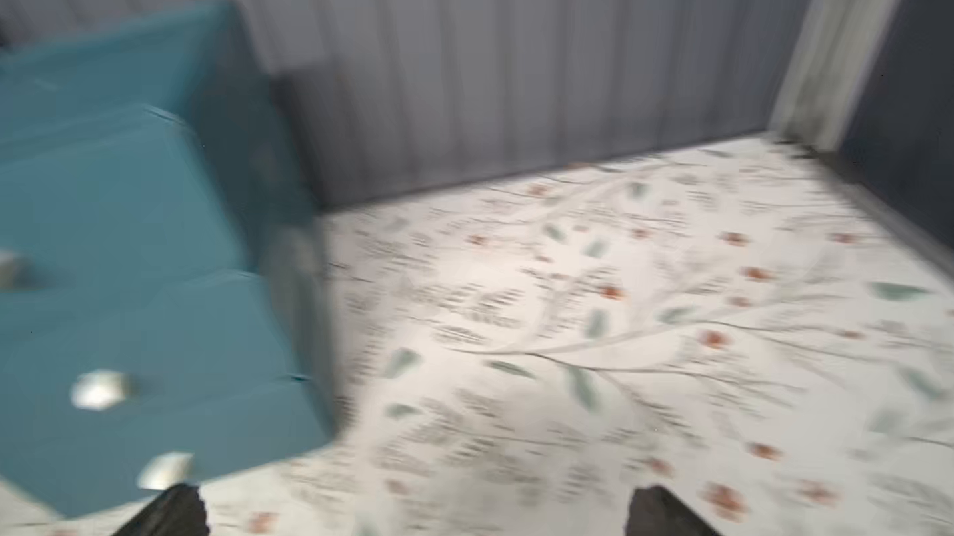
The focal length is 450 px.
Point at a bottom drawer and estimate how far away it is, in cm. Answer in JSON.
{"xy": [273, 423], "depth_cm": 27.6}
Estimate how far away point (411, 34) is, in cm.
42.0
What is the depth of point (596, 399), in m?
0.299
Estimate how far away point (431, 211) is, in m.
0.491
